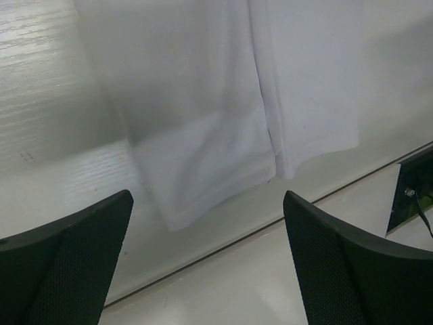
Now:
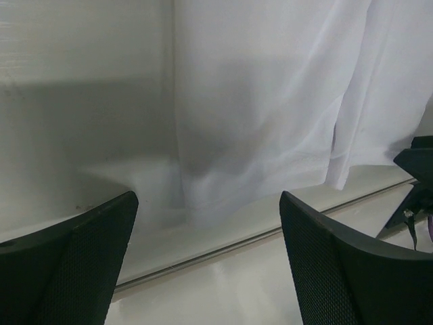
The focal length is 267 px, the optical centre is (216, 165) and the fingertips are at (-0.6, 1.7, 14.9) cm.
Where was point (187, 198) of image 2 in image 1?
[157, 206]
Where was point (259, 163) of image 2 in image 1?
[211, 172]
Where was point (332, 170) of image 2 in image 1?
[279, 165]
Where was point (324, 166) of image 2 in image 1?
[270, 163]
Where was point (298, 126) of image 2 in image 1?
[234, 137]
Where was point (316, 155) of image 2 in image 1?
[261, 155]
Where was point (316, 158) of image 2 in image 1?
[261, 157]
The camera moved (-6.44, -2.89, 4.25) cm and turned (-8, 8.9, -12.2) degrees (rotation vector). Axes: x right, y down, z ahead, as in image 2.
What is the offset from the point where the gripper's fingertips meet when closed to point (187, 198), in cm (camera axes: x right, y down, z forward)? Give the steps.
In image 1: (157, 206)
Lens distortion: small
With the camera's turn undone = (157, 206) rotated by (8, -8.9, 12.2) degrees = (109, 151)
Disparity in x = 109 - 187 = -78 px
Pixels from centre = 109 - 216 = -107 px
Depth = (focal length * move right - pixels from centre * move ahead) / disparity = (267 * (-6.44) - (-107) * 4.25) / (-78) = (-1719.48 - (-454.75)) / (-78) = -1264.73 / (-78) = 16.2 cm
Right of the camera = (x - centre x) * depth / focal length = (187 - 216) * 16.2 / 267 = -1.8 cm
Down from the camera = (y - centre y) * depth / focal length = (198 - 165) * 16.2 / 267 = 2.0 cm
From the fingertips = (right, down, depth) - fingertips = (-1.8, 2.0, 16.2) - (-0.6, 1.7, 14.9) = (-1.2, 0.3, 1.3) cm
Between the fingers? maybe
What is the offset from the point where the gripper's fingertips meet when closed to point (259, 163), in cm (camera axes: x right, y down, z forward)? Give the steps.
In image 1: (211, 172)
Lens distortion: small
With the camera's turn undone = (211, 172) rotated by (8, -8.9, 12.2) degrees = (172, 129)
Disparity in x = 172 - 259 = -87 px
Pixels from centre = 172 - 216 = -44 px
Depth = (focal length * move right - pixels from centre * move ahead) / disparity = (267 * (-6.44) - (-44) * 4.25) / (-87) = (-1719.48 - (-187)) / (-87) = -1532.48 / (-87) = 17.6 cm
Right of the camera = (x - centre x) * depth / focal length = (259 - 216) * 17.6 / 267 = 2.8 cm
Down from the camera = (y - centre y) * depth / focal length = (163 - 165) * 17.6 / 267 = -0.1 cm
From the fingertips = (right, down, depth) - fingertips = (2.8, -0.1, 17.6) - (-0.6, 1.7, 14.9) = (3.4, -1.8, 2.7) cm
Between the fingers? no
